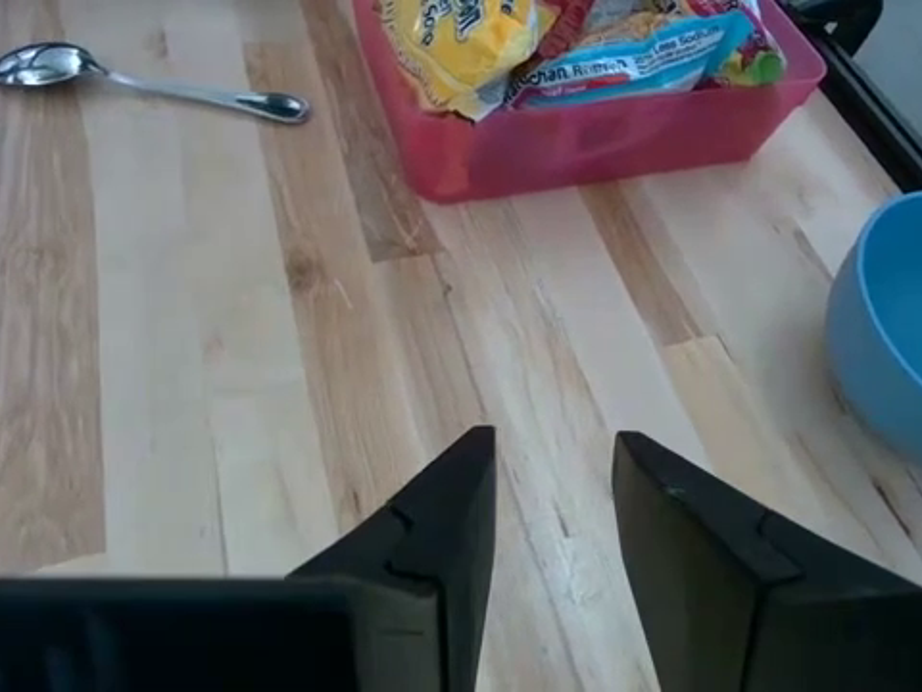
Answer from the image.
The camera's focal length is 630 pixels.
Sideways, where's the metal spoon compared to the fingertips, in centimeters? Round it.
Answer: left: 28
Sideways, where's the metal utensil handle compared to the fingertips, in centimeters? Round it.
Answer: left: 14
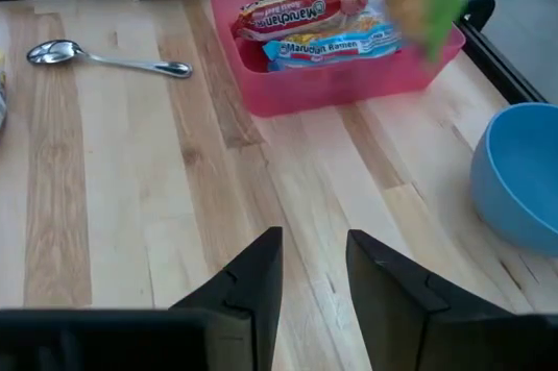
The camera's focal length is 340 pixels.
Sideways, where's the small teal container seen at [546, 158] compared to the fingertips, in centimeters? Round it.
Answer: right: 25
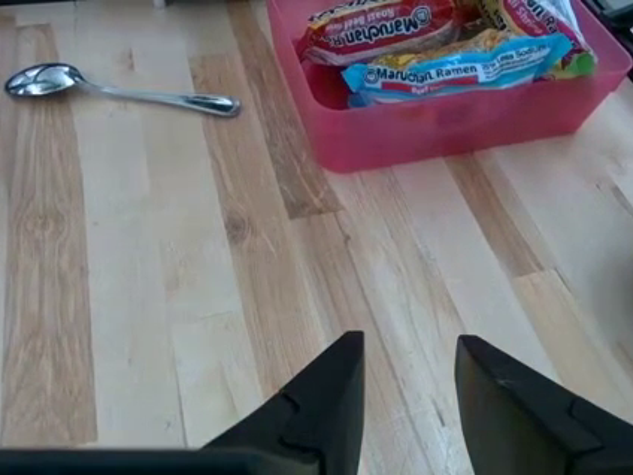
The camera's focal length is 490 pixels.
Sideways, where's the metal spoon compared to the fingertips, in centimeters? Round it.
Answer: left: 26
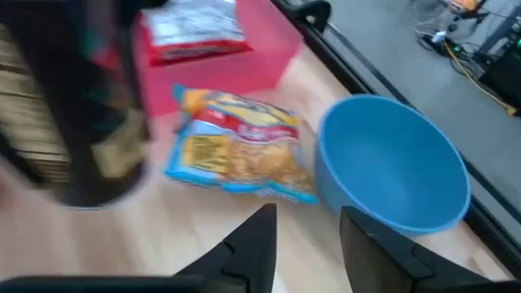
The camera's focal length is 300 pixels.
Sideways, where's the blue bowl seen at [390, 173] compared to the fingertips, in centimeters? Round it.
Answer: right: 11
